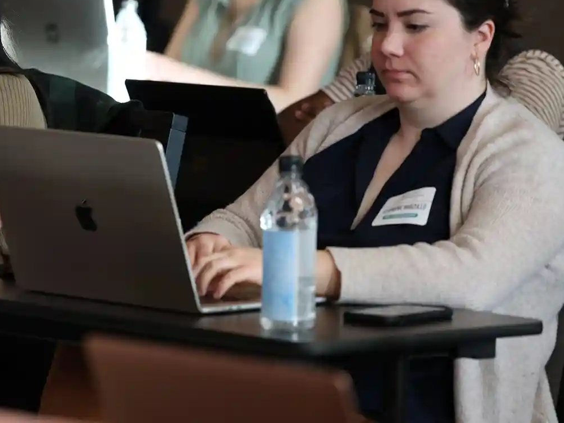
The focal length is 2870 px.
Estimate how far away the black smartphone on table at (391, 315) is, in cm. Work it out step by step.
Endpoints: (343, 318), (452, 312)
Actual size ≈ 13.4 cm
Size in the image = √((452 − 343)² + (318 − 312)²) = 109 px
Depth = focal length × actual size ÷ size in the image = 2870 × 13.4 ÷ 109 = 352.8 cm
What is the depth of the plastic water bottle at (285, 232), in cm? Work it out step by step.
Endpoints: (288, 155), (288, 330)
Actual size ≈ 20.9 cm
Size in the image = 330 − 155 = 175 px
Depth = focal length × actual size ÷ size in the image = 2870 × 20.9 ÷ 175 = 342.8 cm
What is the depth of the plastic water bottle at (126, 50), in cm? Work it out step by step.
Endpoints: (132, 0), (128, 100)
Actual size ≈ 26.3 cm
Size in the image = √((132 − 128)² + (100 − 0)²) = 100 px
Depth = focal length × actual size ÷ size in the image = 2870 × 26.3 ÷ 100 = 754.8 cm
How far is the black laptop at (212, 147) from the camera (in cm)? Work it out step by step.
Endpoints: (129, 79), (190, 229)
Actual size ≈ 30.9 cm
Size in the image = √((190 − 129)² + (229 − 79)²) = 162 px
Depth = focal length × actual size ÷ size in the image = 2870 × 30.9 ÷ 162 = 547.4 cm
